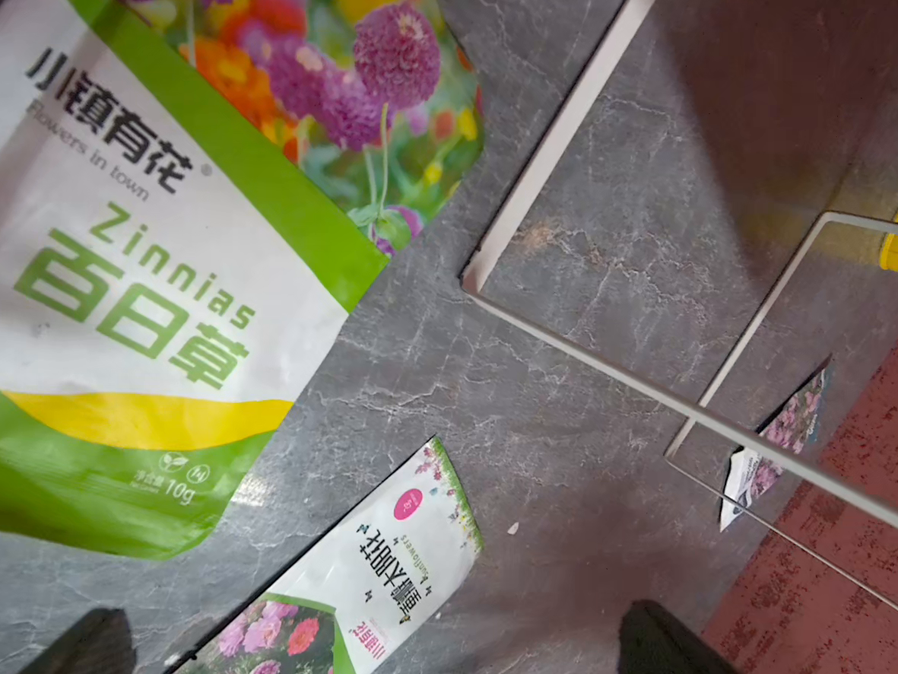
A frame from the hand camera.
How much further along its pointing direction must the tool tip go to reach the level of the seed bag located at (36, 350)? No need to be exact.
5 centimeters from the fingertips.
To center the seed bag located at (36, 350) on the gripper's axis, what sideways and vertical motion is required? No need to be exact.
Go 8 centimeters to the left and 3 centimeters up.
